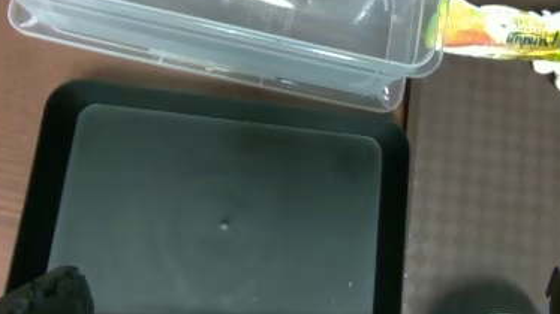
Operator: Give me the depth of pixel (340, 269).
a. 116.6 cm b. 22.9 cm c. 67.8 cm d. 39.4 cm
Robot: d
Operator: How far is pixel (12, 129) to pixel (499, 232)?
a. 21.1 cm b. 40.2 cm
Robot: b
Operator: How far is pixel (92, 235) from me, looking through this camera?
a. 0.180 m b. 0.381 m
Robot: b
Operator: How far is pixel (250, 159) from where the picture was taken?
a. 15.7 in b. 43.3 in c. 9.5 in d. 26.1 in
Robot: a
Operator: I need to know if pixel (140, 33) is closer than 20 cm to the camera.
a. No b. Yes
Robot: a
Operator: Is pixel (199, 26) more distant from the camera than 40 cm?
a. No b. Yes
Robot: a
